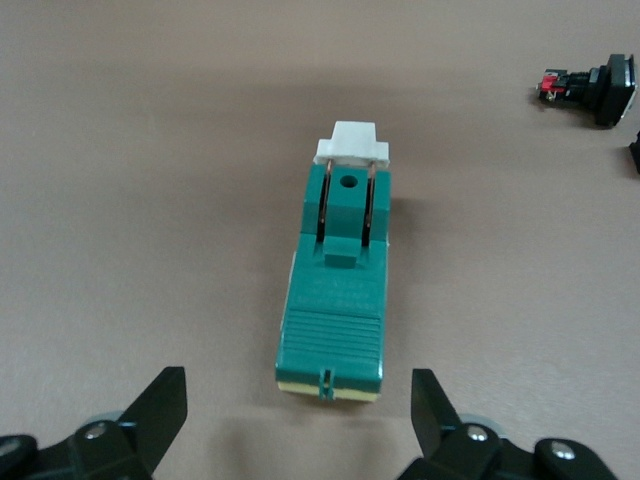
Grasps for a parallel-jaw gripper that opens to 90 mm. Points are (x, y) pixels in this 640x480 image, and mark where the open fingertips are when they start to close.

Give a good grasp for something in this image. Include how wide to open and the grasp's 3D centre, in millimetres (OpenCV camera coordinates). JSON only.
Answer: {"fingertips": [[277, 253], [406, 264]], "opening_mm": 65, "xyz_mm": [9, 7, 197]}

